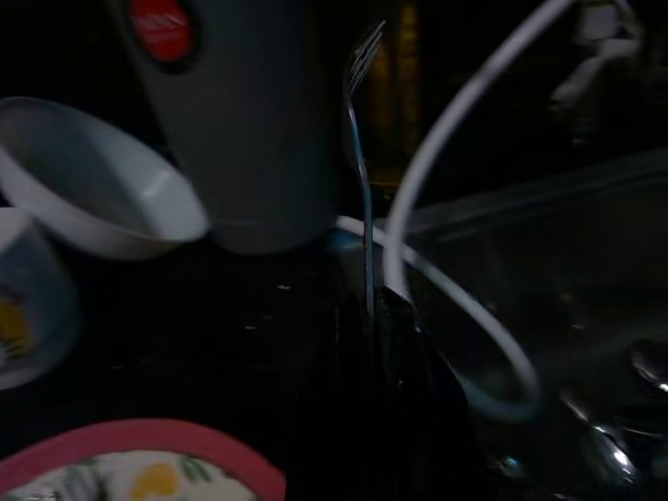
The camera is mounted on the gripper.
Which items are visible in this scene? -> A fork, a white bowl, a cup with a yellow design, a tall grey container, a plate with a pink rim, a white hose and some shiny metal utensils are visible.
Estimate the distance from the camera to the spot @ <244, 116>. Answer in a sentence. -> The range from the camera to the spot @ <244, 116> is 25.7 centimetres.
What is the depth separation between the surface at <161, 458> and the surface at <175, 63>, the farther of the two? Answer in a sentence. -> How much farther the surface at <175, 63> is than the surface at <161, 458> from the camera: 5.9 centimetres.
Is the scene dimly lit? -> Yes, it is dimly lit.
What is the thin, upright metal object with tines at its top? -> It is a fork.
